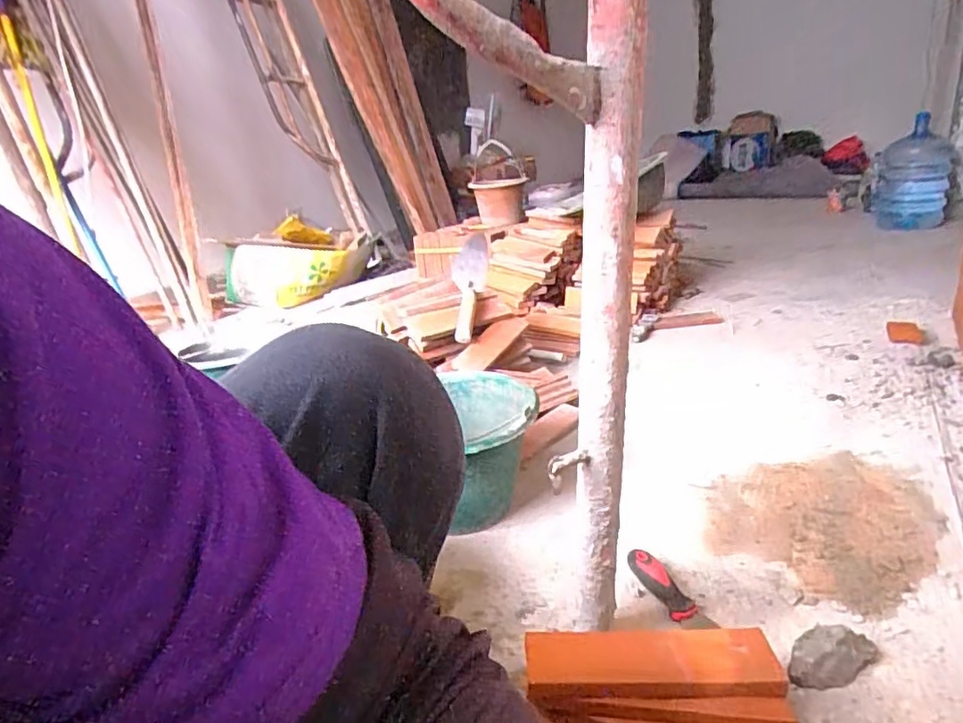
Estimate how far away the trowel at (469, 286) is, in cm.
128.9
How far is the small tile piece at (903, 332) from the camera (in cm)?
142.1
